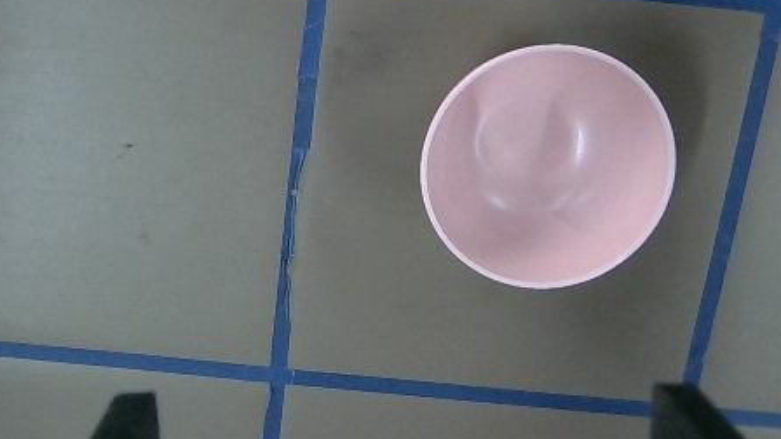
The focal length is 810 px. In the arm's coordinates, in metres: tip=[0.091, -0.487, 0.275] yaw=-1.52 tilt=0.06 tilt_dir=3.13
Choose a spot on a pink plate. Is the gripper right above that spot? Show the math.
Pink plate: at (548, 152)
Spot straight below the gripper: (368, 138)
Gap right in the picture ≈ 0.096 m
Gap up in the picture ≈ -0.010 m
Picture right, in the arm's axes = (cos(yaw), sin(yaw)) = (cos(-1.52), sin(-1.52)) = (0.051, -0.999)
Picture up, in the arm's axes = (-sin(yaw), cos(yaw)) = (0.999, 0.051)
Move = gap right · picture right + gap up · picture up = 0.096 · (0.051, -0.999) + (-0.010) · (0.999, 0.051) = (-0.005, -0.096) m
New position = tip + move = (0.091, -0.487) + (-0.005, -0.096) = (0.086, -0.583) m
Distance to move = √((-0.005)² + (-0.096)²) = 0.096 m
Lined up (within 0.02 m)? 0.096 ≥ 0.02, so no
